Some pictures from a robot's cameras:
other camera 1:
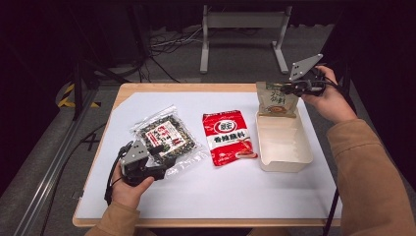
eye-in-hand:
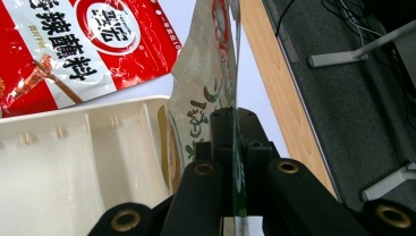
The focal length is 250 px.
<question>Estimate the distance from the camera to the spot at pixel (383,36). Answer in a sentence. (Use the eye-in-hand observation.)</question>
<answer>From the lens, the spot at pixel (383,36) is about 131.5cm away.</answer>
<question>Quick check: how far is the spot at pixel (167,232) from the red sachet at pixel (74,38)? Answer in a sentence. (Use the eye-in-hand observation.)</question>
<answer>In the real scene, the spot at pixel (167,232) and the red sachet at pixel (74,38) are separated by 27.0cm, point to point.</answer>
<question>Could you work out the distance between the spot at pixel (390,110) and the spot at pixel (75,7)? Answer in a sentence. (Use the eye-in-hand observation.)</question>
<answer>The actual distance between the spot at pixel (390,110) and the spot at pixel (75,7) is close to 187.3cm.</answer>
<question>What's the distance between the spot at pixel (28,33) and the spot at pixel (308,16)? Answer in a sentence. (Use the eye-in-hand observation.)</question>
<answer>From the spot at pixel (28,33) to the spot at pixel (308,16) it is 155.9cm.</answer>
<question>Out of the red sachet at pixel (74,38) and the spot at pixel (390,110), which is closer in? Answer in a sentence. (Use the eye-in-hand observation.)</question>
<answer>From the camera's viewpoint, the closer of the red sachet at pixel (74,38) and the spot at pixel (390,110) is the red sachet at pixel (74,38).</answer>
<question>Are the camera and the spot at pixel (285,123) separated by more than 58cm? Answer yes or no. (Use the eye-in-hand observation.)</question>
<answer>No</answer>
